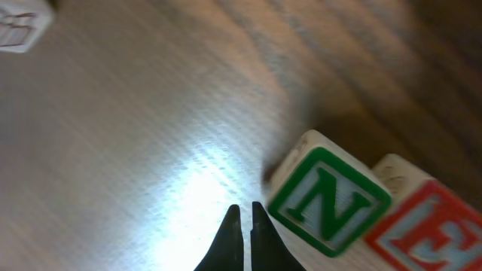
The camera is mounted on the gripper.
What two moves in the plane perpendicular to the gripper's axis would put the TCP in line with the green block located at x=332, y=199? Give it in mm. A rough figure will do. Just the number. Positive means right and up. +30, +20
